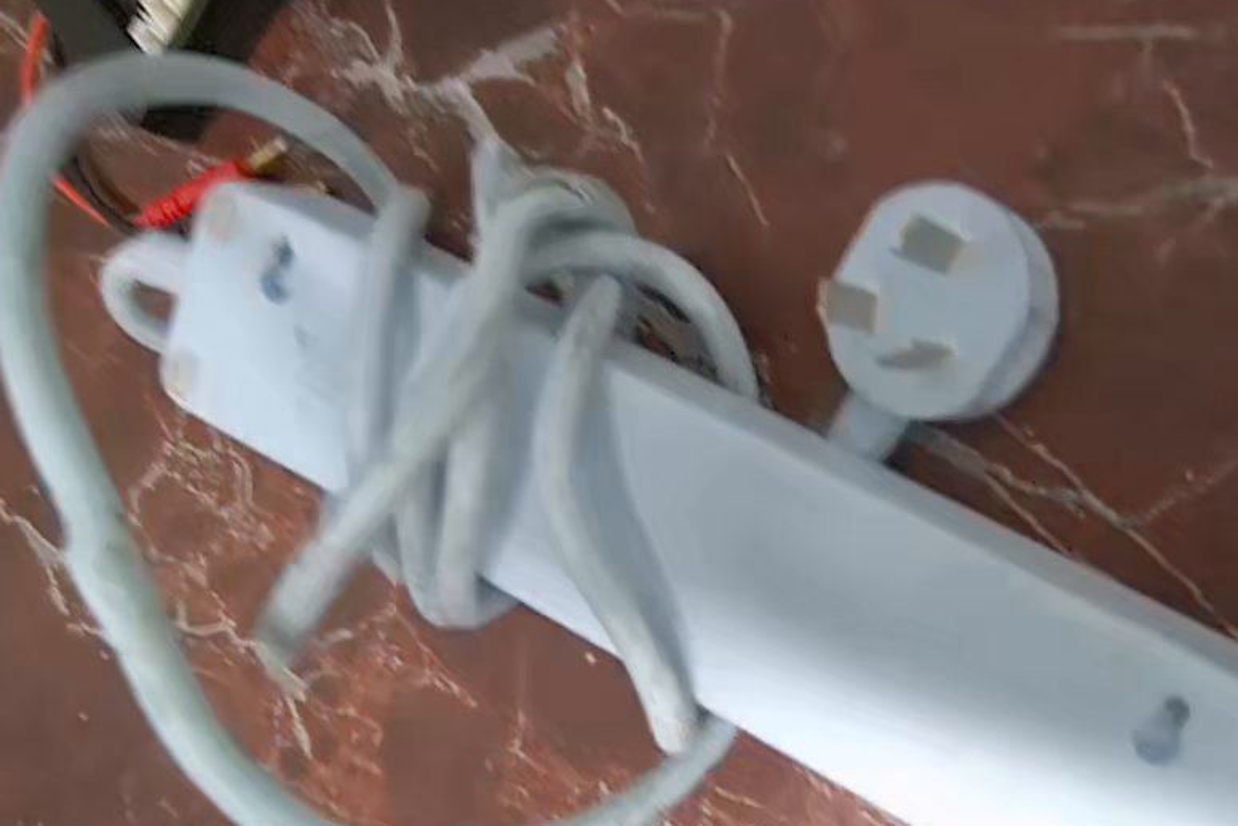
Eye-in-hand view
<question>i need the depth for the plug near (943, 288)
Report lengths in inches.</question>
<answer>approximately 6.9 in</answer>
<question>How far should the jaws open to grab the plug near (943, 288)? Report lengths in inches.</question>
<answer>approximately 1.5 in</answer>
